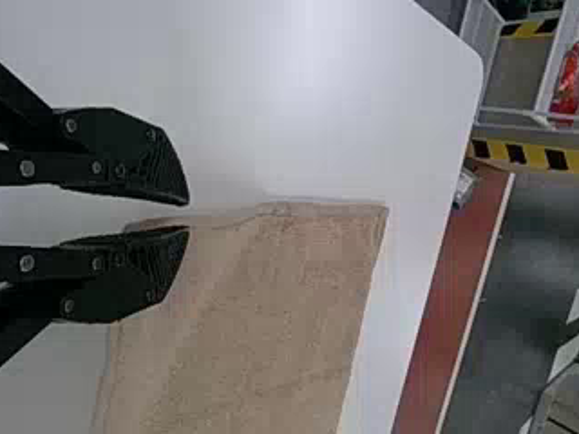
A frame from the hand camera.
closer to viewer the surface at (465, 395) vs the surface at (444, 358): the surface at (444, 358)
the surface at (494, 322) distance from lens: 10.9 feet
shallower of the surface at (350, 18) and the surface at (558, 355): the surface at (350, 18)
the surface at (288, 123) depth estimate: 1.1 feet
